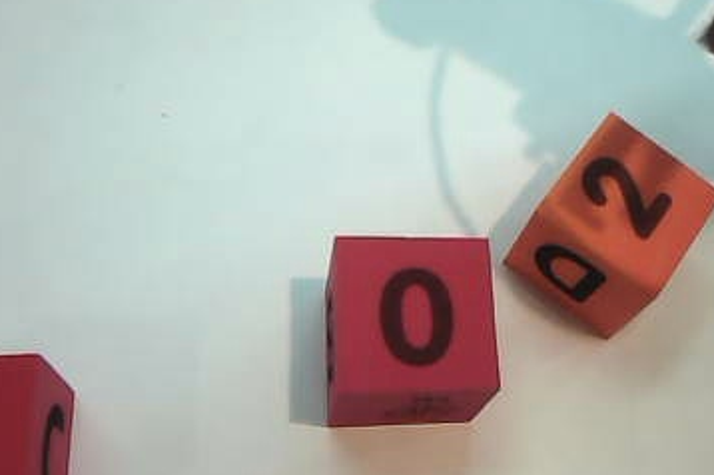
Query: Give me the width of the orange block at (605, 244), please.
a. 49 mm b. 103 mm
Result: a. 49 mm
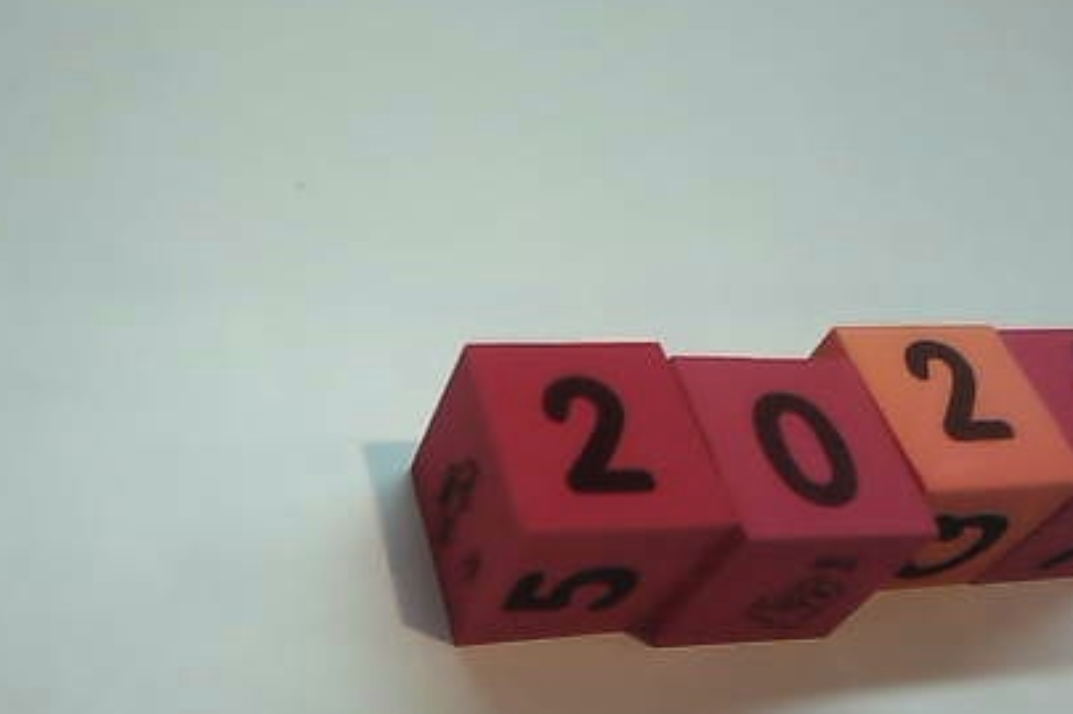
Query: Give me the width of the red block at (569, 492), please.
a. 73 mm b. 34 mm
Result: a. 73 mm
